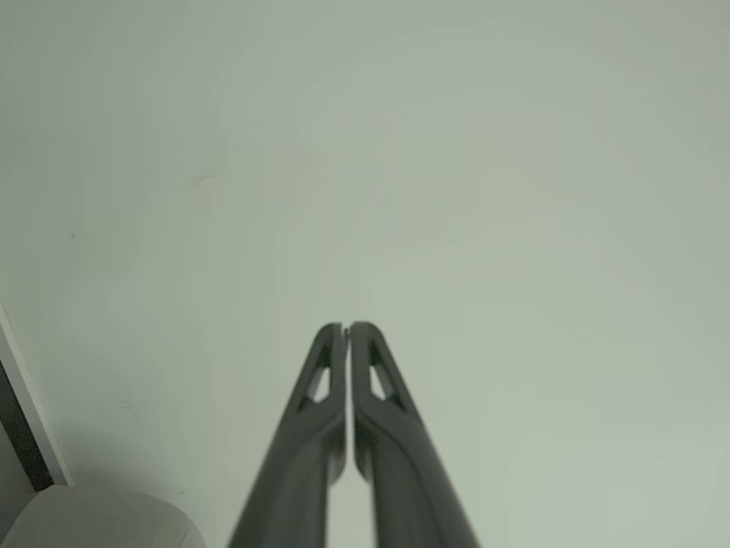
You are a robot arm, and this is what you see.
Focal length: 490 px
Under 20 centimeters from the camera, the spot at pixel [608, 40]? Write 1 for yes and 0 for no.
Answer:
0
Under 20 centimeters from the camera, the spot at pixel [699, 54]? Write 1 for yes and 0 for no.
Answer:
0
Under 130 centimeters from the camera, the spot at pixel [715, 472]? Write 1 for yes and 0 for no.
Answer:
1
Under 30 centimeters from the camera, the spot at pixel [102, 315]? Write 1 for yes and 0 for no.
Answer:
0
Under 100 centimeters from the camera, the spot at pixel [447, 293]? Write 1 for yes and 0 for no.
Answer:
1
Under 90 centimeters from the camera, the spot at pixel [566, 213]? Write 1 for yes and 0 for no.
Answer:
1
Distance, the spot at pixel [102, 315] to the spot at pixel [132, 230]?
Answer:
14.8 centimeters
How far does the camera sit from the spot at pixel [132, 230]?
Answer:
57.0 centimeters
